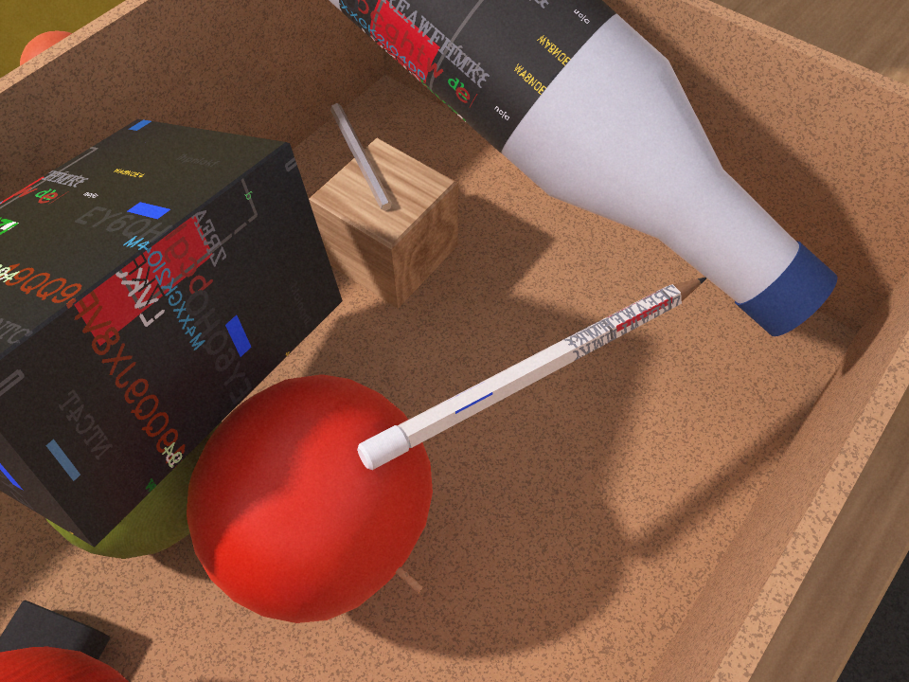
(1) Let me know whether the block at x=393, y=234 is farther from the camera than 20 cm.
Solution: Yes
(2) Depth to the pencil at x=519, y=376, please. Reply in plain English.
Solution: About 24.5 cm.
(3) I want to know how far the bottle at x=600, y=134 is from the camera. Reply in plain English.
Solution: It's roughly 24.6 cm from the lens.
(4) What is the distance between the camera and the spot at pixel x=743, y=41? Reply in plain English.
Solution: 29.4 cm, roughly.
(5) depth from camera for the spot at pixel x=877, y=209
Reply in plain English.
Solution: About 30.7 cm.
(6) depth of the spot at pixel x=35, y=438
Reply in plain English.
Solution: Somewhere near 19.3 cm.
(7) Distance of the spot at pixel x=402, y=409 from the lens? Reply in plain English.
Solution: That's 33.7 cm.
